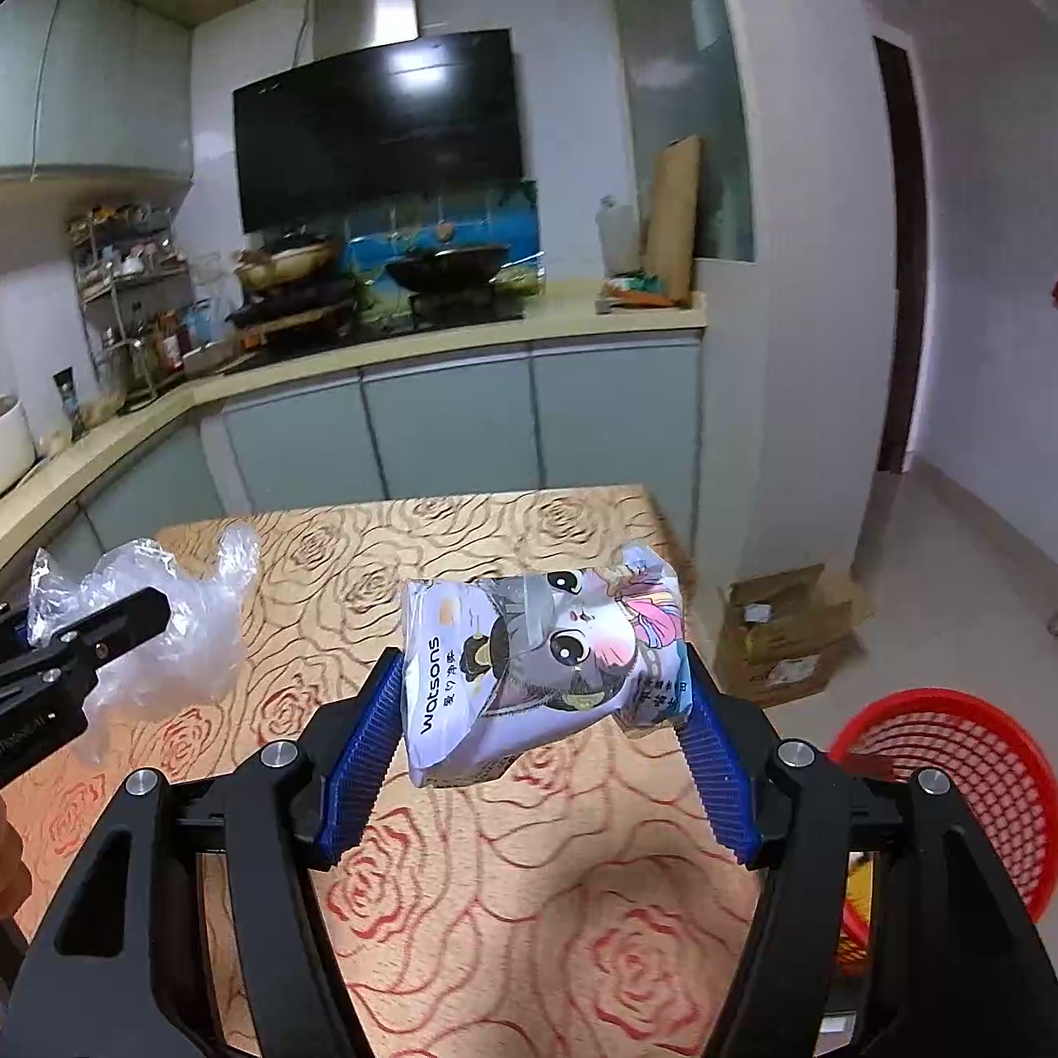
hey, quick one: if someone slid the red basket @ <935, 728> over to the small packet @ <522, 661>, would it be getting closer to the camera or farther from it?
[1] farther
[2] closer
2

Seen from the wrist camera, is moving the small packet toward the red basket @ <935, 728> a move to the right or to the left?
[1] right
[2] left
1

